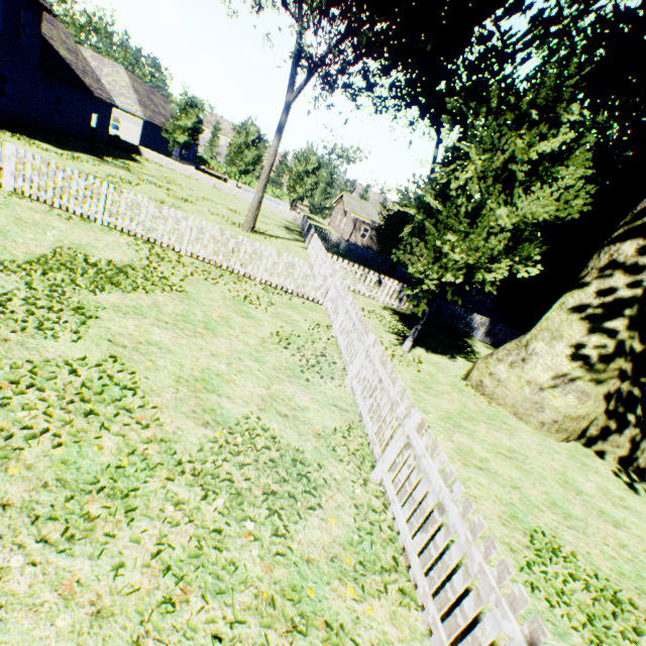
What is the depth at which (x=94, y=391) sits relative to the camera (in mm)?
4148

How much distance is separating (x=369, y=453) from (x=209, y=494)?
2678mm

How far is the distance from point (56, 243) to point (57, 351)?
4516 millimetres

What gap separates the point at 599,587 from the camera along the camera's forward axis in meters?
4.67

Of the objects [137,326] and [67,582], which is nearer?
[67,582]

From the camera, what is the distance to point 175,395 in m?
4.71

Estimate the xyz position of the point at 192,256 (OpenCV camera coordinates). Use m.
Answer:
(-4.34, -2.20, 10.73)

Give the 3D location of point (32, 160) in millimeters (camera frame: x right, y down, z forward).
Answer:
(-8142, -4545, 9062)

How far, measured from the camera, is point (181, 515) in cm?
325

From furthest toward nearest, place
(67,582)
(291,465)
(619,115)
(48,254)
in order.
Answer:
(619,115)
(48,254)
(291,465)
(67,582)

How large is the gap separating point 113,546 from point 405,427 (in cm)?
340

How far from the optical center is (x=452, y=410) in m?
8.13

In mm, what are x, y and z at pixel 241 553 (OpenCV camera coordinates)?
(-793, 2251, 3152)

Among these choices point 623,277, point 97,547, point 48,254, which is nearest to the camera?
point 97,547

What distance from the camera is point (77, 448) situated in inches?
135

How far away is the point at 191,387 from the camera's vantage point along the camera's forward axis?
500 centimetres

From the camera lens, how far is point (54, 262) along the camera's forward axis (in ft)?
21.6

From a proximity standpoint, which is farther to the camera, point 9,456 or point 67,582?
point 9,456

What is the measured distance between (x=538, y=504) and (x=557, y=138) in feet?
25.6

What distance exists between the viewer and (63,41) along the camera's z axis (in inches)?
1032

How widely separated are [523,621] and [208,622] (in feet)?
11.7

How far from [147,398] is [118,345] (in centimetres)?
133

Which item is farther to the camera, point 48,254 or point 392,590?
point 48,254
